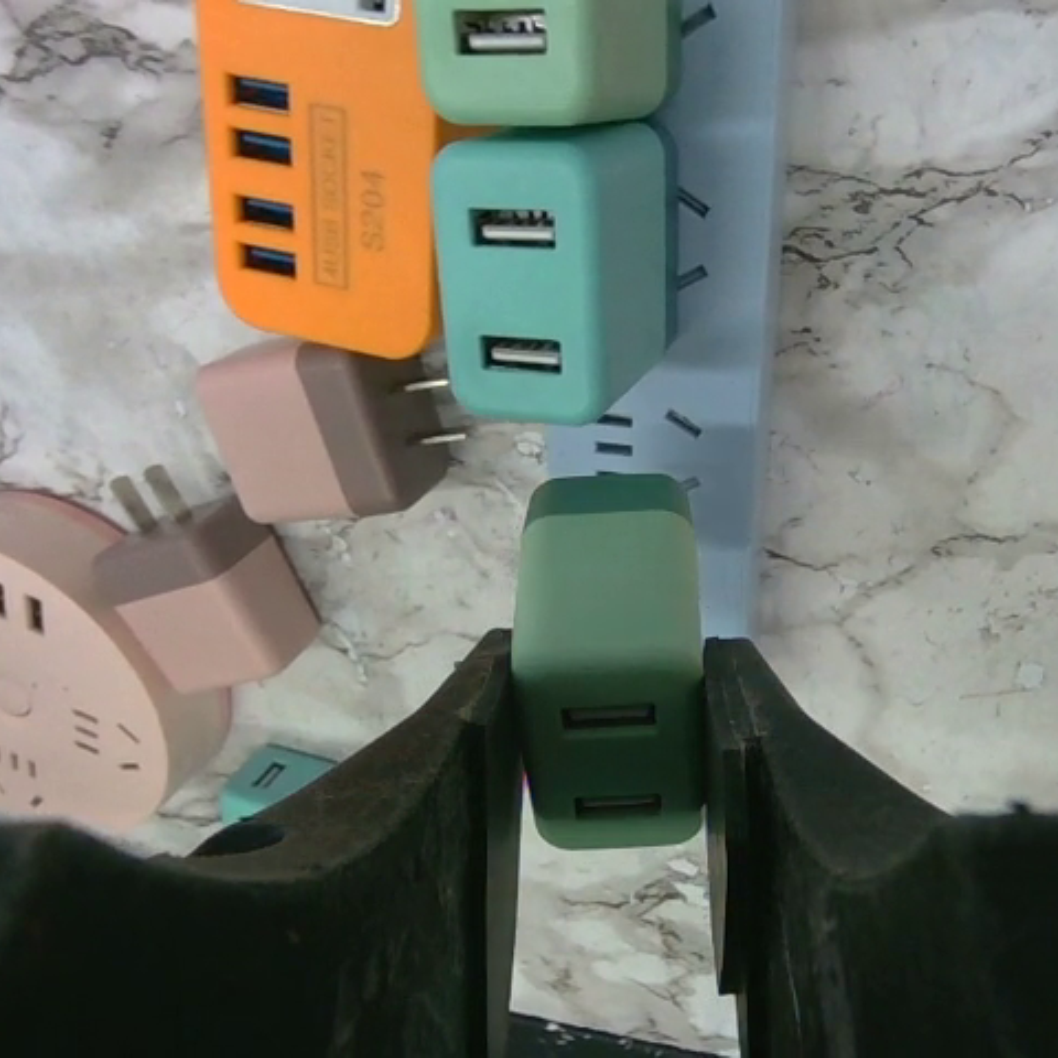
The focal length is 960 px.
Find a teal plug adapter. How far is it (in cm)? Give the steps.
Position in the image: (552, 199)
Edge pixels: (550, 131), (569, 423)
Span in pixels = √((569 − 550)² + (423 − 131)²) = 293 px
Actual span ≈ 4.0 cm
Distance from the camera = focal length × actual span / span in pixels = 960 × 4.0 / 293 = 13.1 cm
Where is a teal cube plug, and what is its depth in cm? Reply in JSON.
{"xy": [538, 65], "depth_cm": 12.1}
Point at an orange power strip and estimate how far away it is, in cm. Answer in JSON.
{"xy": [325, 131], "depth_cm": 17.6}
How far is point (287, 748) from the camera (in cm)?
30.0
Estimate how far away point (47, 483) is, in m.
0.276
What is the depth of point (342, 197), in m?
0.181
